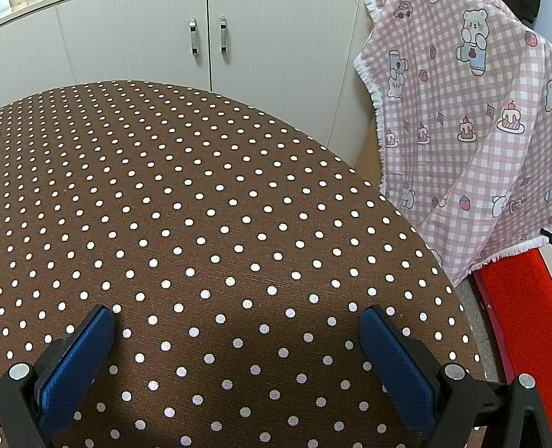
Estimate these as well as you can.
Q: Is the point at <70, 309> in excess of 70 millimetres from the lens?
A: yes
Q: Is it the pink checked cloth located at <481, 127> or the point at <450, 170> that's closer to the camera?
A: the pink checked cloth located at <481, 127>
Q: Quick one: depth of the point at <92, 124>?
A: 177 millimetres
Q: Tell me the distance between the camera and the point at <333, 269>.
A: 128 millimetres
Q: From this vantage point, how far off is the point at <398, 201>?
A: 756 millimetres
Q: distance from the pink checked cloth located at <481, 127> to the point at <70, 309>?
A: 619 millimetres
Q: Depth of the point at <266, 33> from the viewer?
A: 634 millimetres
